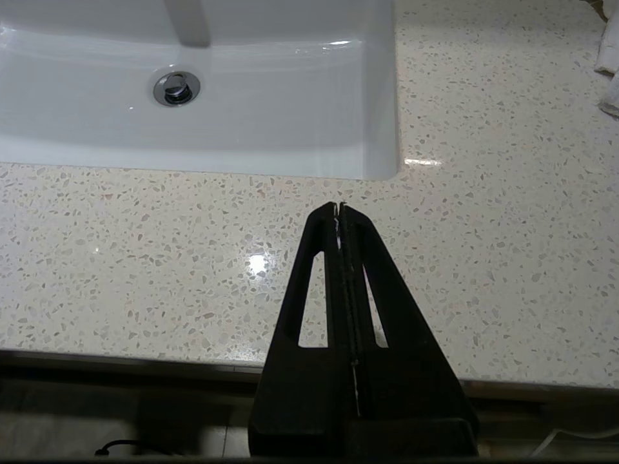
Q1. How far away does point [578, 120] sit from the point where this was shot? A rough figure will do. Don't use digits.
A1. Twenty-four centimetres.

Q2. closer to camera: point [176, 36] or point [596, 385]?
A2. Point [596, 385].

Q3. How far is point [456, 242] from point [596, 385]? A rough figure will do. Don't use digits.
A3. Eight centimetres.

Q4. How far is point [456, 242] from where the picture was taken? A rough figure will do. Don't use digits.
A4. Nineteen centimetres.

